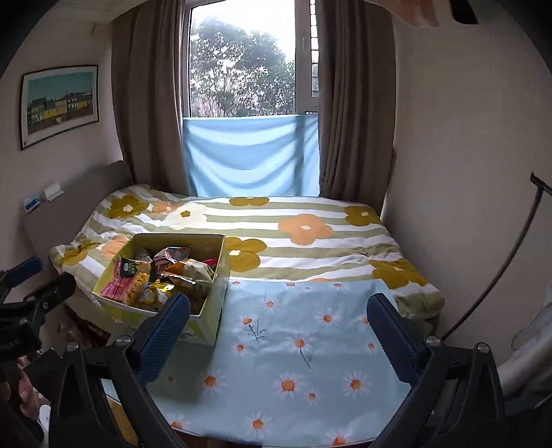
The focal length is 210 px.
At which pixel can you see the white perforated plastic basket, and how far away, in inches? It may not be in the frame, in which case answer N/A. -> N/A
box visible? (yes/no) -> yes
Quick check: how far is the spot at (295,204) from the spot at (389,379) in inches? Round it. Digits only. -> 45
